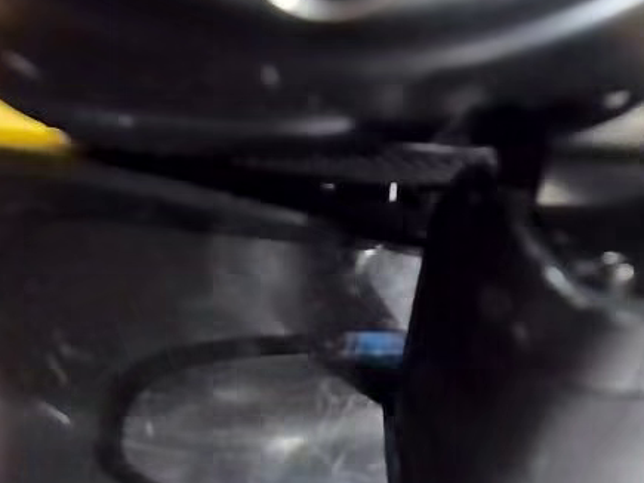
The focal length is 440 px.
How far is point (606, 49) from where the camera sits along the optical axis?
0.154ft

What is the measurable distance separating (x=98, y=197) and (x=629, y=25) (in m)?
0.085

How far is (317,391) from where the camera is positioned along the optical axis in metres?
0.097

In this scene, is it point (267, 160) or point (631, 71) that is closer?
point (631, 71)

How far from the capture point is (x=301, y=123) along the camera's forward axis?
2.19 inches

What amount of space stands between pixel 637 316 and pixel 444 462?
40 mm

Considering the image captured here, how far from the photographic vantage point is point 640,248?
4.9 cm

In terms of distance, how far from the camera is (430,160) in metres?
0.072

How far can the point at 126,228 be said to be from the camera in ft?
0.285

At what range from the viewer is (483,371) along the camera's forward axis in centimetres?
5.9

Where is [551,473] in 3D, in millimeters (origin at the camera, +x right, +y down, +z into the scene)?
(31, 31, 57)

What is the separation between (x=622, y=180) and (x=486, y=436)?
38mm

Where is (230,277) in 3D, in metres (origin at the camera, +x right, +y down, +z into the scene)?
(-0.019, 0.008, 0.091)

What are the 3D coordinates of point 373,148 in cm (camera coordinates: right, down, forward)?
(0.8, -1.4, 6.7)

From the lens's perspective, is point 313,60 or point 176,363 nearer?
point 313,60

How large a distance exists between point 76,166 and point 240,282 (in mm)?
37

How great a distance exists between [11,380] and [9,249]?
25 mm

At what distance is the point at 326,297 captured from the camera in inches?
3.79

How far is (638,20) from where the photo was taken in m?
0.044

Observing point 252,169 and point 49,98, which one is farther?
point 252,169

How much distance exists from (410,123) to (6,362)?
8.4cm
